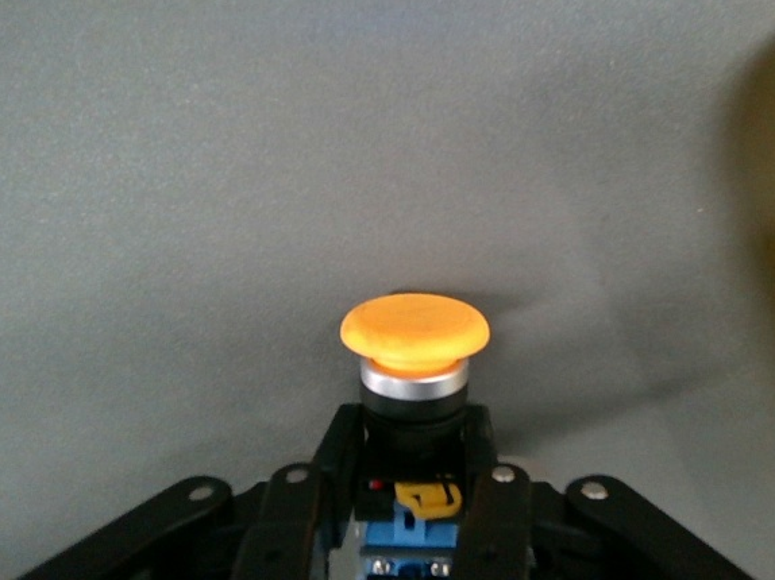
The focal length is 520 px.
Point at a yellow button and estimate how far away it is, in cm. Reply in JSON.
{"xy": [415, 336], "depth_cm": 13.1}
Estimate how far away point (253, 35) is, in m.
0.139
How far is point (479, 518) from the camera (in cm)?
9.5
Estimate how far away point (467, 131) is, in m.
0.145
